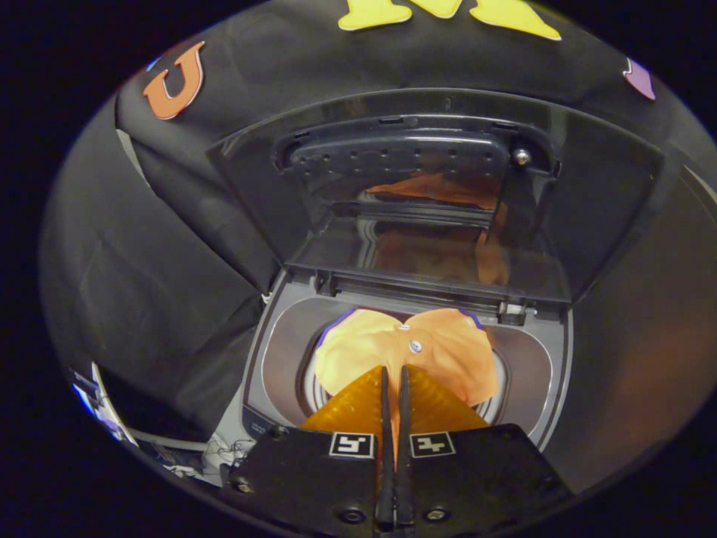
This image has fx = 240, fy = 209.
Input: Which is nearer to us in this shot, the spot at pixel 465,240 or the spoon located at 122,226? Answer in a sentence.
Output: This image doesn't seem to have a spoon in it.
Input: In this picture, how far from the camera is the washing machine located at 272,351? Tell me briefly.
Output: 27.5 centimeters or so.
Input: Does this frame include the lid? (Y/N)
Output: Y
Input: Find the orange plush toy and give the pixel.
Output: I can't spot any orange plush toy.
